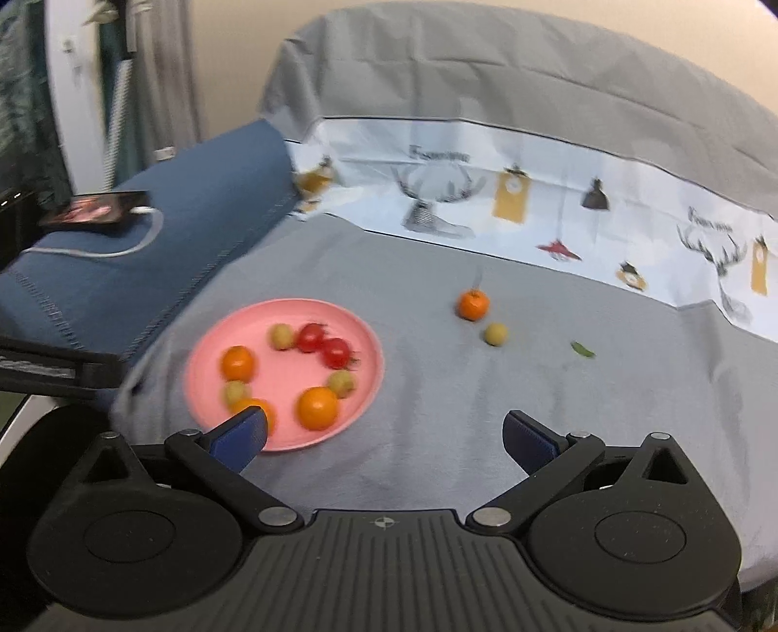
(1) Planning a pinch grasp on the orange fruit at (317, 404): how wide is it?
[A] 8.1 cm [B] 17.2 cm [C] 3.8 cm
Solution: C
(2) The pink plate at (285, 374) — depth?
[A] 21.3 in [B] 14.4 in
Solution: B
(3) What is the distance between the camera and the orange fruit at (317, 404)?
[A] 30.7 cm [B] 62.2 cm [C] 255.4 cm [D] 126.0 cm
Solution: A
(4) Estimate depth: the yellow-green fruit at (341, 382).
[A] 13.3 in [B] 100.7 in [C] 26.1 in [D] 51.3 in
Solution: A
